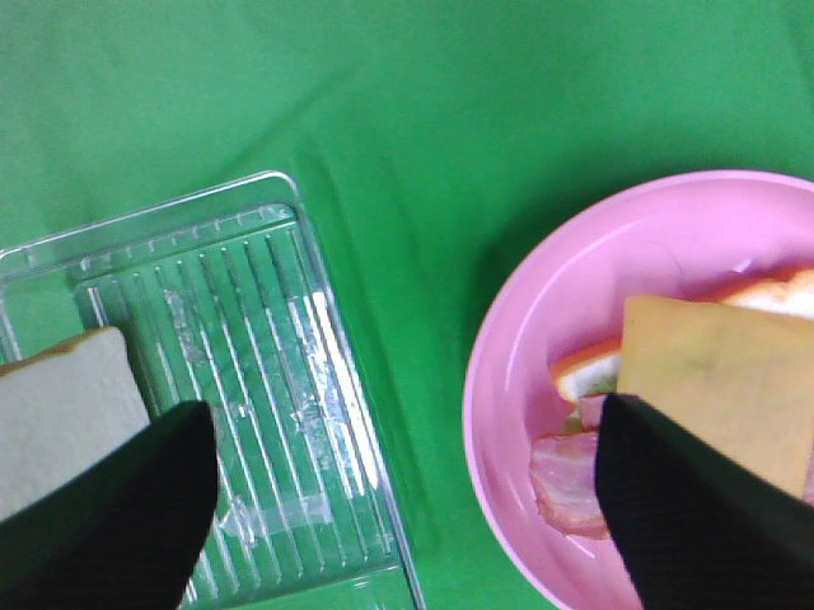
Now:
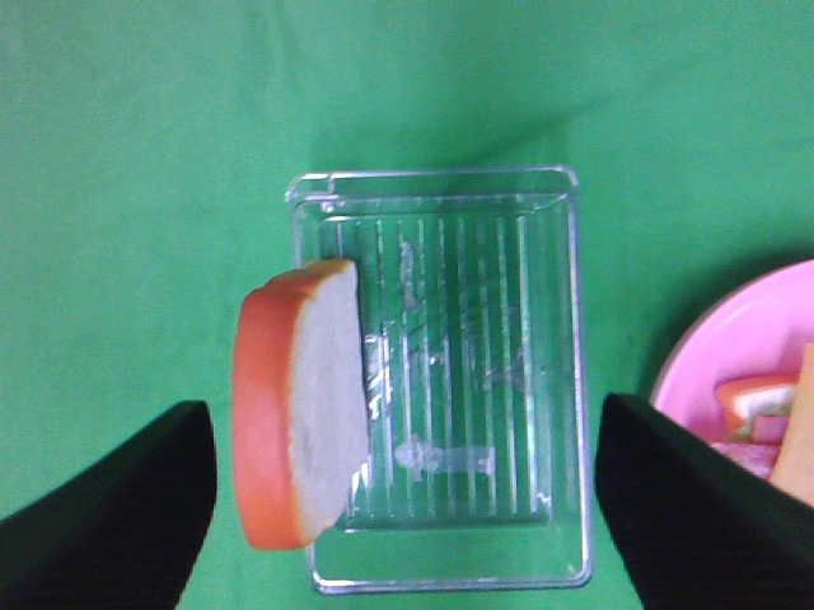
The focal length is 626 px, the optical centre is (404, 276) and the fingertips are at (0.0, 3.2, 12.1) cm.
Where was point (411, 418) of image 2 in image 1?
[229, 482]
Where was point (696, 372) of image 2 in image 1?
[523, 355]
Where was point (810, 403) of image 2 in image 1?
[637, 370]
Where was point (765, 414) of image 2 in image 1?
[590, 394]
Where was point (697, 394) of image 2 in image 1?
[532, 380]
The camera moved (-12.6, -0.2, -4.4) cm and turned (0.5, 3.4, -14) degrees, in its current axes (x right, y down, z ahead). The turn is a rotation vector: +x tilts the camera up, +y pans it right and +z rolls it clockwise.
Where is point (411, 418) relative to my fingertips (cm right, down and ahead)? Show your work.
Match in image 1: (229, 482)
Lens distortion: small
Corrected for the turn = (229, 482) rotated by (-0.5, -3.4, 14) degrees = (141, 438)
Disparity in x = 141 − 411 = -270 px
Pixels from centre = 141 − 404 = -263 px
Depth = (focal length × move right − pixels from centre × move ahead) ÷ disparity = (626 × (-12.6) − (-263) × (-4.4)) ÷ (-270) = (-7887.6 − 1157.2) ÷ (-270) = -9044.8 ÷ (-270) = 33.5 cm
Right of the camera = (x − centre x) × depth ÷ focal length = (411 − 404) × 33.5 ÷ 626 = 0.4 cm
Down from the camera = (y − centre y) × depth ÷ focal length = (418 − 276) × 33.5 ÷ 626 = 7.6 cm
Offset = (right, down, depth) − fingertips = (0.4, 7.6, 33.5) − (0.0, 3.2, 12.1) = (0.4, 4.4, 21.4) cm
Would the fingertips close on that exact spot? no
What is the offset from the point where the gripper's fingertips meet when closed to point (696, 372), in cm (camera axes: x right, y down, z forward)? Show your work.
Match in image 1: (523, 355)
Lens distortion: small
Corrected for the turn = (523, 355) rotated by (-0.5, -3.4, 14) degrees = (462, 382)
Disparity in x = 462 − 696 = -234 px
Pixels from centre = 462 − 404 = 58 px
Depth = (focal length × move right − pixels from centre × move ahead) ÷ disparity = (626 × (-12.6) − 58 × (-4.4)) ÷ (-234) = (-7887.6 − (-255.2)) ÷ (-234) = -7632.4 ÷ (-234) = 32.6 cm
Right of the camera ≈ 15.0 cm
Down from the camera ≈ 5.0 cm
Offset = (right, down, depth) − fingertips = (15.0, 5.0, 32.6) − (0.0, 3.2, 12.1) = (15.0, 1.8, 20.5) cm
Would the fingertips close on that exact spot? no
